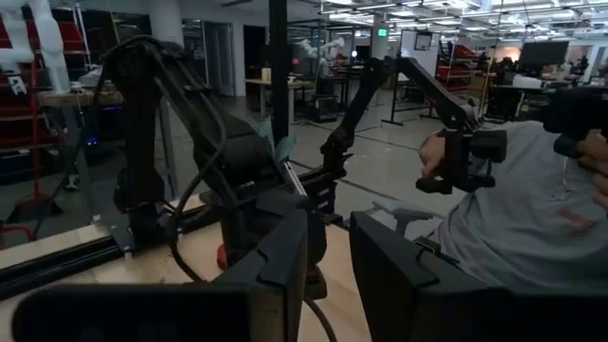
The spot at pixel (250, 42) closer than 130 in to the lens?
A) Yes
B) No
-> B
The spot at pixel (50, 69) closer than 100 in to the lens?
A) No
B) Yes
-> B
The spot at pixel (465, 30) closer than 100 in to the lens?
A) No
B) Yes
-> A
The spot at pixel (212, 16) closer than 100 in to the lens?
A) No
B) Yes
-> A
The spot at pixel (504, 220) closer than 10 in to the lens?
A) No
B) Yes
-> A
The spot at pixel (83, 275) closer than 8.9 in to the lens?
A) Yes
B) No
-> B
